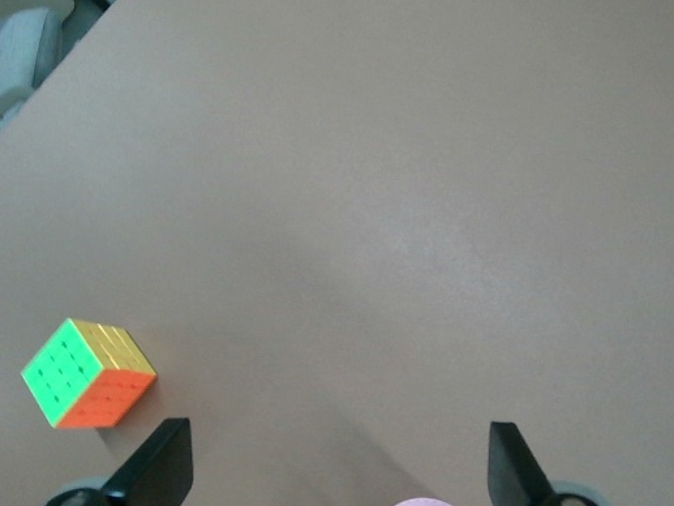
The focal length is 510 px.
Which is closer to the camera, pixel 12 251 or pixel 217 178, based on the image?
pixel 217 178

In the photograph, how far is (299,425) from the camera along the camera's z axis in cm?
37.8

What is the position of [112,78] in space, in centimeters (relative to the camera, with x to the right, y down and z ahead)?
(-24.3, -18.9, 56.8)

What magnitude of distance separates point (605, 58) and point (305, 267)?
0.28 meters

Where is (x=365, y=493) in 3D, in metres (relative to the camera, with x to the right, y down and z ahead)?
(0.020, 0.167, 0.346)

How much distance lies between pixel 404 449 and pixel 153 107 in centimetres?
41.4

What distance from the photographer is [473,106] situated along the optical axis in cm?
39.7

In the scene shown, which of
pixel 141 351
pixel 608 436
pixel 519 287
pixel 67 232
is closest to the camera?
pixel 608 436

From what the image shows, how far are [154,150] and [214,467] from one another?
1.002 feet

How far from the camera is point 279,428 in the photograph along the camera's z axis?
383 mm

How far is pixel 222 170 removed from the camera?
475 millimetres

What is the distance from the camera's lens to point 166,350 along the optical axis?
1.451 ft

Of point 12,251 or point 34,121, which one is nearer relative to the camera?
point 12,251

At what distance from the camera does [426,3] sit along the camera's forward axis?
44.1cm

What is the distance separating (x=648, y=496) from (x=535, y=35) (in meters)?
0.34

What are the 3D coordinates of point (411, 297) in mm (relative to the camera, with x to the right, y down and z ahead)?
(55, 34, 373)

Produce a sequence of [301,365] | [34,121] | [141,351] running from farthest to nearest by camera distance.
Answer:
[34,121] → [141,351] → [301,365]

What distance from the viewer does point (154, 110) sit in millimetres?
531

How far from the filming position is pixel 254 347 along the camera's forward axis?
16.16 inches

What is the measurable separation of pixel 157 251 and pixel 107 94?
208mm

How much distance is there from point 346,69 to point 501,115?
149 millimetres

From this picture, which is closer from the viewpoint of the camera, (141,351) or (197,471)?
(197,471)

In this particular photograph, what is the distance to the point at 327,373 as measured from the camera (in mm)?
381
